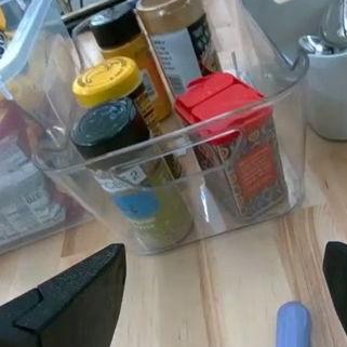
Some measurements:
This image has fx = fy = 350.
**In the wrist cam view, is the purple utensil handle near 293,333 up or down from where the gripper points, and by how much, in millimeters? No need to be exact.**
79 down

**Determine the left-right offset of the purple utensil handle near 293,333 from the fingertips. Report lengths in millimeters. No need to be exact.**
44 to the right

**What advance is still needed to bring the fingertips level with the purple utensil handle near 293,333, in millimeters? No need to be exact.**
56

